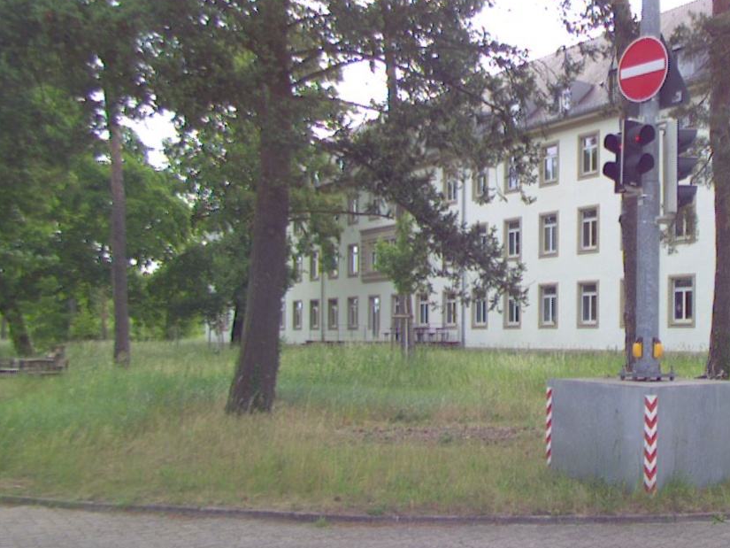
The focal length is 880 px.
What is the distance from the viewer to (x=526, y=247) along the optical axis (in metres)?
45.4

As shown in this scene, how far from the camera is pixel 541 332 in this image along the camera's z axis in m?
44.0

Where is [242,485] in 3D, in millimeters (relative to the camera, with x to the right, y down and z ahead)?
(-1068, 1849, 8215)

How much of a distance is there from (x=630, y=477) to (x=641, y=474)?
169 mm

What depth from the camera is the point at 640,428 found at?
23.9ft

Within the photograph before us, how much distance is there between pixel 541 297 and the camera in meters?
44.3

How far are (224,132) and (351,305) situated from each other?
52.2 metres

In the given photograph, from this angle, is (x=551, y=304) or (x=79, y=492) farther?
(x=551, y=304)

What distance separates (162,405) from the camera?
13.5 metres

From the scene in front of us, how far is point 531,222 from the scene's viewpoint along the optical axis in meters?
45.1

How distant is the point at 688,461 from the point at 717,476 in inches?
16.8

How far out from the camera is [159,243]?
162 ft

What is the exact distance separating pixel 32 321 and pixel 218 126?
3671 cm

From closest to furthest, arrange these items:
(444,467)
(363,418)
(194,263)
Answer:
(444,467) < (363,418) < (194,263)

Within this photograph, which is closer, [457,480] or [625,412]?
[625,412]

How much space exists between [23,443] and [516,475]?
5.16 metres

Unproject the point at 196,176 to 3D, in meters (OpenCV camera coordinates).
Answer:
(-9.56, -5.42, 55.54)

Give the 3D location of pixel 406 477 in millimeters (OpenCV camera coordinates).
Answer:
(395, 1820, 8152)

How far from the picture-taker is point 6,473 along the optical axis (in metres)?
9.29

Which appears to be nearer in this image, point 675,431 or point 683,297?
point 675,431

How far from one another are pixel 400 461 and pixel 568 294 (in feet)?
115

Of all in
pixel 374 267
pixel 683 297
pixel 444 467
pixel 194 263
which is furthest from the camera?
pixel 194 263

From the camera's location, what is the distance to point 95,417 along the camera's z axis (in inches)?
495
